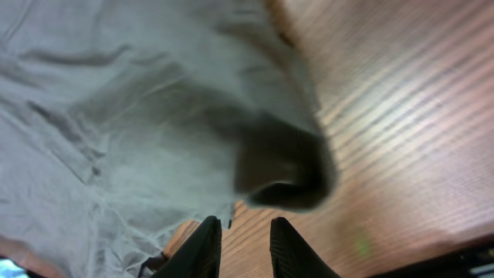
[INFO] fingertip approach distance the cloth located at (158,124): 140 mm
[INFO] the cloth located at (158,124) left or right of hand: Left
